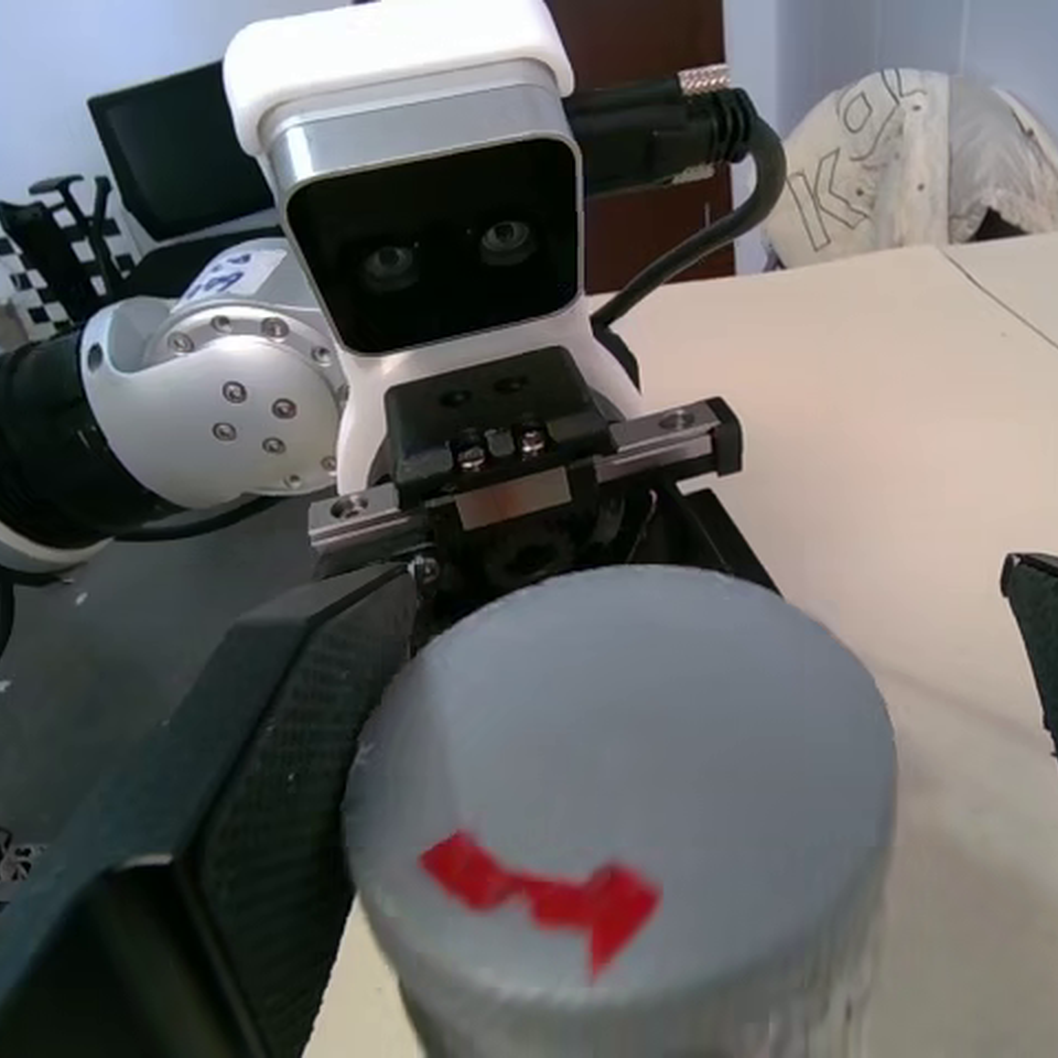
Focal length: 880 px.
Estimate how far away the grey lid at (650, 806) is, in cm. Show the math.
Real size ≈ 4.5 cm
Edges: (347, 829), (892, 788)
Size in pixels = sqrt((892 - 347)^2 + (829 - 788)^2) = 547 px
Depth = focal length * real size / size in pixels = 880 * 4.5 / 547 = 7.2 cm
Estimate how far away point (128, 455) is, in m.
0.22
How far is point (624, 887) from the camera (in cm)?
6.6
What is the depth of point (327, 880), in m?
0.07
